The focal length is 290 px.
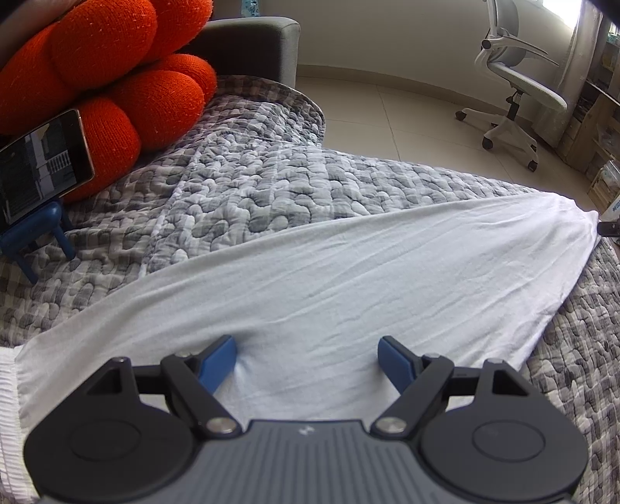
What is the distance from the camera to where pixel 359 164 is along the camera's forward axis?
290 millimetres

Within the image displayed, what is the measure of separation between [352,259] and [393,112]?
1505mm

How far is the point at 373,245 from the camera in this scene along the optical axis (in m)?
0.20

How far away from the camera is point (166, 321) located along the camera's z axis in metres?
0.16

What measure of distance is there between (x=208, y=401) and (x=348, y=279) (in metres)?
0.13

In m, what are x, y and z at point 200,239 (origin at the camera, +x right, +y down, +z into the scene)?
(-0.079, -0.026, 0.209)

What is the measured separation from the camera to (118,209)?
0.25 meters

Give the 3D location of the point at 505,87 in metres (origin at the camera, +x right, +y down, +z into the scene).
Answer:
(1.451, -1.345, 1.395)

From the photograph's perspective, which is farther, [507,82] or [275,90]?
[507,82]

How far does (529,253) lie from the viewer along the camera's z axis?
215 mm

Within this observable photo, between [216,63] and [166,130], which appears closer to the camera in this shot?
[166,130]

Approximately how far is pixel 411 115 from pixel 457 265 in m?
1.51

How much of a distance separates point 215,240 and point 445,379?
0.18 meters

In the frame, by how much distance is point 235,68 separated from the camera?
406 millimetres

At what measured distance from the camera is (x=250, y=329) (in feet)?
0.53

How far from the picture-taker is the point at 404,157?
1.05 meters

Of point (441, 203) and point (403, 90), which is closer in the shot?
point (441, 203)
